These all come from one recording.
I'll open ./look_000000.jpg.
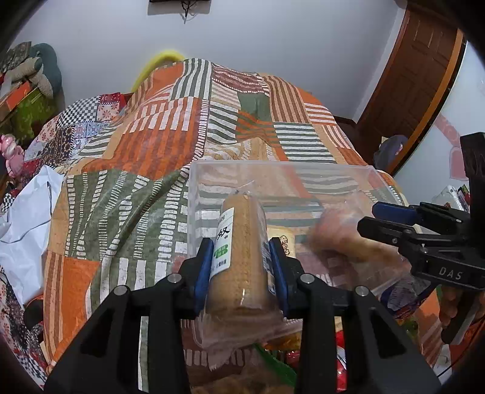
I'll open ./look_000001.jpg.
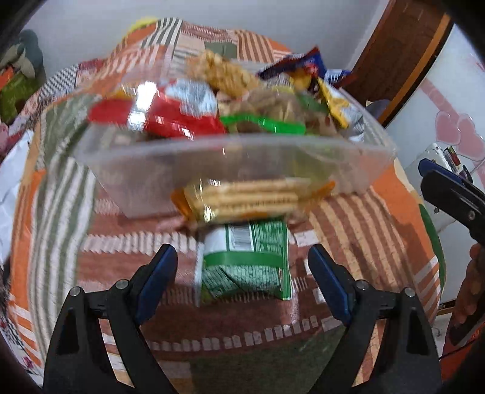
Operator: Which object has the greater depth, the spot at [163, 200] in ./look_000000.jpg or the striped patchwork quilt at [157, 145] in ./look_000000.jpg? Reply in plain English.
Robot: The striped patchwork quilt at [157, 145] in ./look_000000.jpg is more distant.
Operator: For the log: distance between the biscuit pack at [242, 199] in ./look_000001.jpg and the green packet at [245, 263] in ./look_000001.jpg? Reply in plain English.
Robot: approx 3.7 cm
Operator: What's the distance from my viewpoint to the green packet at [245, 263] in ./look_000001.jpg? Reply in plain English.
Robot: Maybe 10.2 cm.
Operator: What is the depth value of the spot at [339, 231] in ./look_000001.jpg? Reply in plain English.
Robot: 15.0 cm, roughly.
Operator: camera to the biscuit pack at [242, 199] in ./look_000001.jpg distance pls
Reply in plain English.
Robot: That's 10.4 cm.
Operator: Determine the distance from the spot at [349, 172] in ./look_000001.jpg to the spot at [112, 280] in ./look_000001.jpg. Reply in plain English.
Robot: Somewhere around 20.6 cm.
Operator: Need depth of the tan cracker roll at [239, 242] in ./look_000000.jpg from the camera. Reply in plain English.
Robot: That's 10.0 cm.
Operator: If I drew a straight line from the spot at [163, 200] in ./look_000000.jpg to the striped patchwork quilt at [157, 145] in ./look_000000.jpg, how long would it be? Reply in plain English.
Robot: Approximately 15.4 cm.
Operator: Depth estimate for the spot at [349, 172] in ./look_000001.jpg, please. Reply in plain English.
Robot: I'd estimate 14.3 cm.
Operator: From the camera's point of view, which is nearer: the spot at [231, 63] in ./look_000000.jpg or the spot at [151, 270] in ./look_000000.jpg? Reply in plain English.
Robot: Pretty sure it's the spot at [151, 270] in ./look_000000.jpg.
